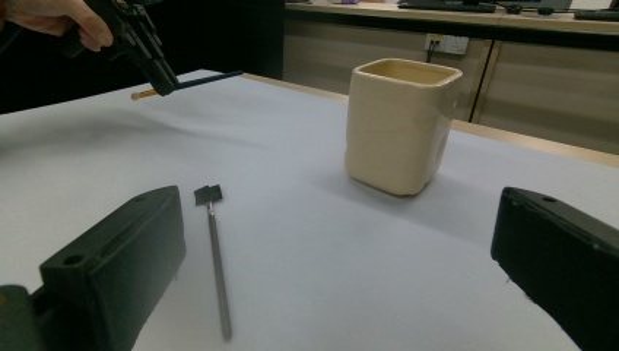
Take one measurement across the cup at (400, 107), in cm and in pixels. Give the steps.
Physical size ≈ 13.4 cm
Edges: (386, 192), (409, 61)
Apparent size = √((409 − 386)² + (192 − 61)²) = 133 px
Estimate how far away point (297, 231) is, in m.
0.26
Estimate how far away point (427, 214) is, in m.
0.28
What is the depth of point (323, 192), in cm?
31.1
